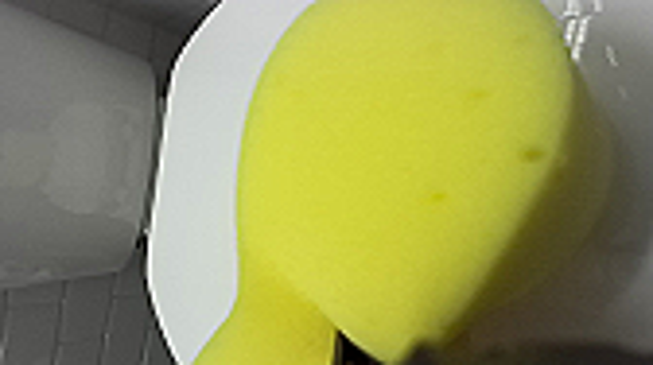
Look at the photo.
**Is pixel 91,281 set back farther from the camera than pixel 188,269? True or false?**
true

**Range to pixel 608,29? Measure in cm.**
About 9.9 centimetres from the camera.

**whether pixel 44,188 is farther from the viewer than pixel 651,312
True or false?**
true

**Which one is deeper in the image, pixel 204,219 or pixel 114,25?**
The farther one is pixel 114,25.

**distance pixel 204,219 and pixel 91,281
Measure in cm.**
Best guess: 47.7 centimetres.

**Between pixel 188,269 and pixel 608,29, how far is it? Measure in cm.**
The distance is about 34.9 centimetres.

